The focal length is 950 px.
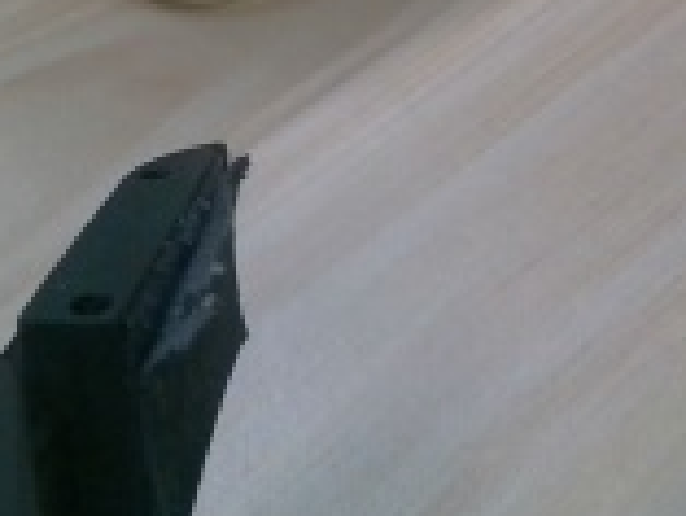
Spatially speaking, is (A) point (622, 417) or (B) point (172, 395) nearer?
(B) point (172, 395)

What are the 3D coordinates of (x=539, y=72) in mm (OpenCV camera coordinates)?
(46, -43, 215)

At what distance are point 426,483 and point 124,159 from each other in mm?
85

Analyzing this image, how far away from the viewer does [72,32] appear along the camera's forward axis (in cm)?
20.2

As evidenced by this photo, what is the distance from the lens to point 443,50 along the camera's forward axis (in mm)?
215

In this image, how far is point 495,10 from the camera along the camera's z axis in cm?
22.3

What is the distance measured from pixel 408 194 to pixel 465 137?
2.0cm

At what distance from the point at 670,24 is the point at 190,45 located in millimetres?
119

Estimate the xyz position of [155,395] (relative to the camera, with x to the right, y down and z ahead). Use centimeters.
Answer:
(-1.5, 1.1, 7.8)

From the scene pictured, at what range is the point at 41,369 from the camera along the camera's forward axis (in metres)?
0.07

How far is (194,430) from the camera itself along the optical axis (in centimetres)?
8.9

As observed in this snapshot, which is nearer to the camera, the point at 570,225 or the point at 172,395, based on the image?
the point at 172,395

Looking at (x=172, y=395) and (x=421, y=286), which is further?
(x=421, y=286)

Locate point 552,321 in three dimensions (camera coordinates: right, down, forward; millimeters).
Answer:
(41, 12, 185)

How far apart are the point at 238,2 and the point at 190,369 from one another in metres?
0.14

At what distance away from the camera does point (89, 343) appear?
7.2 cm

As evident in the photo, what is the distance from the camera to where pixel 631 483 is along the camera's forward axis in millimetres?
172

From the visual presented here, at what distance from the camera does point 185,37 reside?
0.21m

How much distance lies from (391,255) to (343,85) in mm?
43

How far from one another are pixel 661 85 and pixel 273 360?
0.378ft

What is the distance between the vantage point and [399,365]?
6.95 inches
